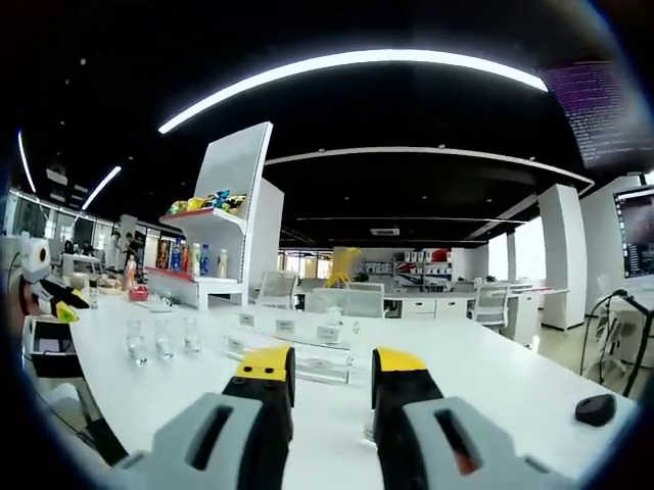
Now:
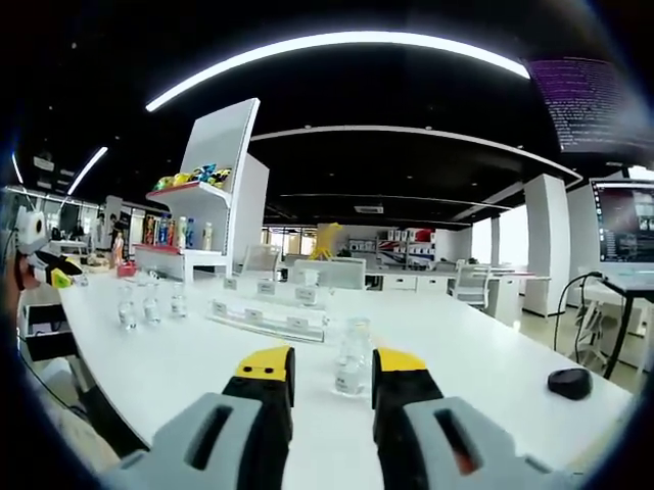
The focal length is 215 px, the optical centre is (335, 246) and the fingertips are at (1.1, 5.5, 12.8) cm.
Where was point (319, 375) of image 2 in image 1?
[345, 424]
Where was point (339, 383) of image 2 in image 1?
[367, 433]
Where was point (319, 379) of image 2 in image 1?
[345, 428]
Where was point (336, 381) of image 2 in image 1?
[364, 431]
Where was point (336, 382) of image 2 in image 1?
[364, 432]
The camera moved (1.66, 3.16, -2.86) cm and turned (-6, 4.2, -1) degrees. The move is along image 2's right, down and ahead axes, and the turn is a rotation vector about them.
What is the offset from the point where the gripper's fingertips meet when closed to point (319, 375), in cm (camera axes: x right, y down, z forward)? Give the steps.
Match in image 1: (345, 424)
Lens distortion: too large to triangulate
Depth ≈ 30.3 cm
Right of the camera ≈ -2.7 cm
Down from the camera ≈ 21.0 cm
From the fingertips = (right, down, depth) − fingertips = (-2.7, 21.0, 30.3) − (1.1, 5.5, 12.8) = (-3.8, 15.5, 17.5) cm
Would closing now pinch that exact spot? no
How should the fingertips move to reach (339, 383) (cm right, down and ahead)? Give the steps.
Match in image 1: (367, 433)
Lens distortion: too large to triangulate
Depth ≈ 25.0 cm
Right of the camera ≈ 0.5 cm
Down from the camera ≈ 18.7 cm
From the fingertips = (right, down, depth) − fingertips = (0.5, 18.7, 25.0) − (1.1, 5.5, 12.8) = (-0.6, 13.2, 12.2) cm
Would closing now pinch that exact spot? no
